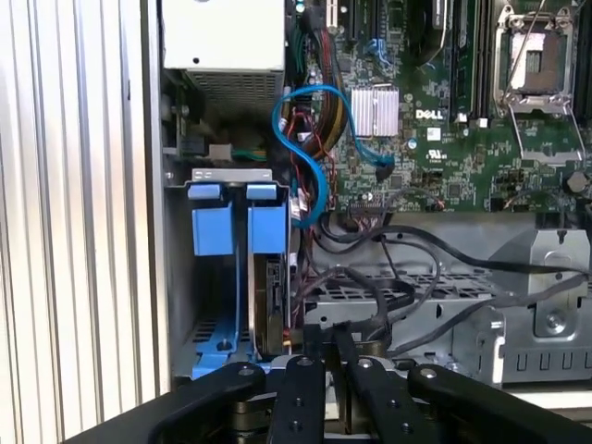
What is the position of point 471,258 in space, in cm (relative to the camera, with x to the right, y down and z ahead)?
(16.6, 3.0, 34.5)

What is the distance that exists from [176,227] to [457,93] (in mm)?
277

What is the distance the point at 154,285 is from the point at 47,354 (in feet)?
0.822

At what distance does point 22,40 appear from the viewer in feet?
1.081

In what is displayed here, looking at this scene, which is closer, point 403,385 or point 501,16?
point 403,385

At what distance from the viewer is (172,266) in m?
0.225

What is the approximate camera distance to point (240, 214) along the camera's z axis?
0.220 meters

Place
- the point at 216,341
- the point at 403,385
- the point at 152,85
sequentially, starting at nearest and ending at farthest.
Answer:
the point at 403,385, the point at 152,85, the point at 216,341

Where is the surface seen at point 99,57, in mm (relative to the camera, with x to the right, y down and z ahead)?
(-182, -158, 337)

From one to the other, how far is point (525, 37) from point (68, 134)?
0.424 metres

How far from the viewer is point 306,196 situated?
28.7cm

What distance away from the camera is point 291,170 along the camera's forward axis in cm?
28.7

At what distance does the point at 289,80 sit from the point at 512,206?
249 millimetres

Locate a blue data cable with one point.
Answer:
[321, 186]

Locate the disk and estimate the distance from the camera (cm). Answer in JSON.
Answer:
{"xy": [275, 305], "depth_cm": 21.8}

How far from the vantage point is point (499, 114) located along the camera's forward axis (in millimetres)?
350

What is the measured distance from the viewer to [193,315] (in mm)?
279

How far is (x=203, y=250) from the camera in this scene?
0.674ft

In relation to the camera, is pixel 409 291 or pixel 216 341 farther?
pixel 409 291
